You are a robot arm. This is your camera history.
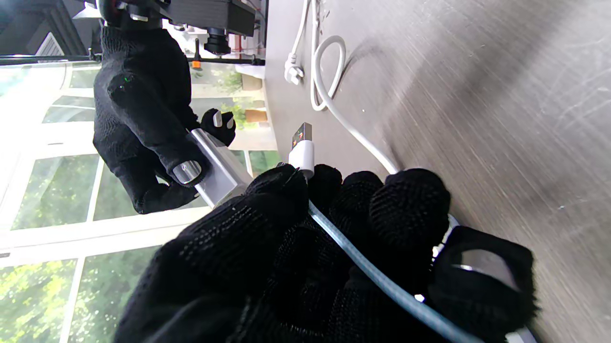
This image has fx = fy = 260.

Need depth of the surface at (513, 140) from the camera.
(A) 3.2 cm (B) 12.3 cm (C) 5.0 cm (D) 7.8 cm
B
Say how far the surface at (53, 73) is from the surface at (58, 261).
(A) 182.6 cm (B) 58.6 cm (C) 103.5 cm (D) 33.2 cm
B
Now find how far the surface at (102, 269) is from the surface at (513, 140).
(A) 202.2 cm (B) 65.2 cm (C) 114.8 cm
B
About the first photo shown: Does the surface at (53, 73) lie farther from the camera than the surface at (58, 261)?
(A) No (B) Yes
B
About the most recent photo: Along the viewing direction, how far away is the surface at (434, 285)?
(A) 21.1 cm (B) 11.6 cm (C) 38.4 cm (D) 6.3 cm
D
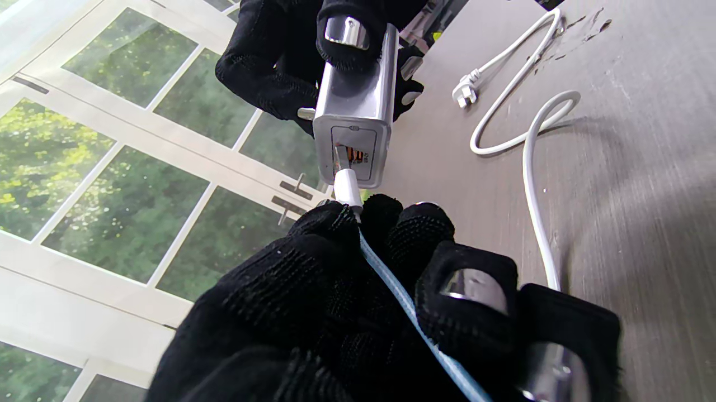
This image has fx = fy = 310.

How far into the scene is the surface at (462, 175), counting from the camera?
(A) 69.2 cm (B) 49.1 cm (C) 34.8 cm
C
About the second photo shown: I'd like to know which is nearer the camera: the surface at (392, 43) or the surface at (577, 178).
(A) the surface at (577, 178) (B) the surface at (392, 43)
B
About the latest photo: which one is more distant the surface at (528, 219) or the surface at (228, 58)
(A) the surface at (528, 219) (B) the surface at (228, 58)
A
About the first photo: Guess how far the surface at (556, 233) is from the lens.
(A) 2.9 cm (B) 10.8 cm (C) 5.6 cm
B
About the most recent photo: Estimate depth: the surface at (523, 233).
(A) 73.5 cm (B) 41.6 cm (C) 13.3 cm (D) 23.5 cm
D
